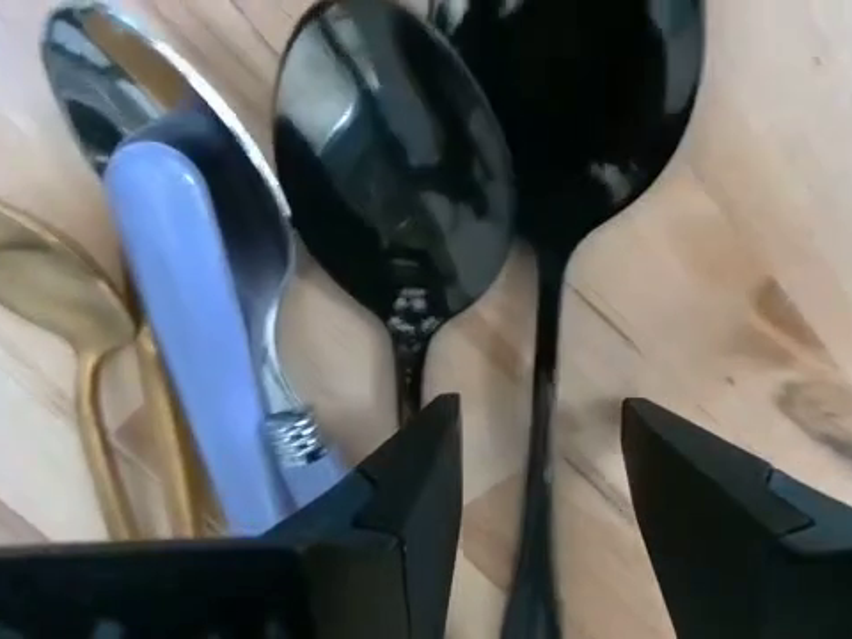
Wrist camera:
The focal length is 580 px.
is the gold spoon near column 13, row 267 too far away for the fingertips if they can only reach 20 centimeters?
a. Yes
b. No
b

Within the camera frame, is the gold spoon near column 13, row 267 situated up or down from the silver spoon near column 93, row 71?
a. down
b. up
a

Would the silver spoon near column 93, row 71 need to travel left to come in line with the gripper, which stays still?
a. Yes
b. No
b

